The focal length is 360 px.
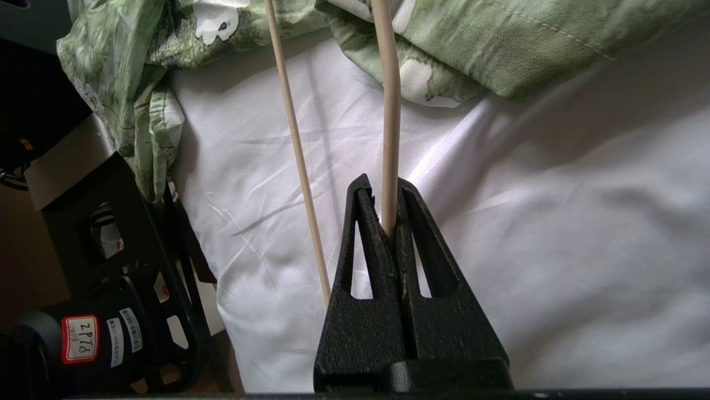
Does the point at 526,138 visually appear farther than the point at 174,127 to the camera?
No

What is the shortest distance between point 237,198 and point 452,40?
0.173 m

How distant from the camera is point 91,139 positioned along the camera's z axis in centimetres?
35.3

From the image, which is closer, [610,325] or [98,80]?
[610,325]

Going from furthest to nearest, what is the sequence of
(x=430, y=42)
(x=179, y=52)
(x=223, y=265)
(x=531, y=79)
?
1. (x=223, y=265)
2. (x=179, y=52)
3. (x=430, y=42)
4. (x=531, y=79)

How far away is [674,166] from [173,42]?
0.884ft

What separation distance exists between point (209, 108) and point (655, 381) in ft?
0.900

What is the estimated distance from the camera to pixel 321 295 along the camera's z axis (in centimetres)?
21.4

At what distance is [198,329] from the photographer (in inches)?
13.28

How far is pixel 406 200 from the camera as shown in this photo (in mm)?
114

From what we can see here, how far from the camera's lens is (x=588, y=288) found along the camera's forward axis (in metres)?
0.135

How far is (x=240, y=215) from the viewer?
0.813 ft

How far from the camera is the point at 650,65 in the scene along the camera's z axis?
115mm

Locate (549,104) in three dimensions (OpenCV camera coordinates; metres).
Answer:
(0.071, -0.036, 0.131)

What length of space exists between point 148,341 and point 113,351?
3.1cm

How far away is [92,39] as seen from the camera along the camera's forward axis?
268 mm

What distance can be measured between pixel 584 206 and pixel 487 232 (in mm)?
37

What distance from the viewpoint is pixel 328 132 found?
19.5 cm

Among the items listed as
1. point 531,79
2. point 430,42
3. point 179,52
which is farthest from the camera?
point 179,52

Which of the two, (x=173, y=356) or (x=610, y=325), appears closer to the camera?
(x=610, y=325)

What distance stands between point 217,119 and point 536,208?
203 mm

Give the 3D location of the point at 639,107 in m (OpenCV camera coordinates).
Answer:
(0.094, -0.031, 0.118)

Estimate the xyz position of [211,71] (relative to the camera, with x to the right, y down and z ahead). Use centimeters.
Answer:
(-9.8, -8.7, 23.8)
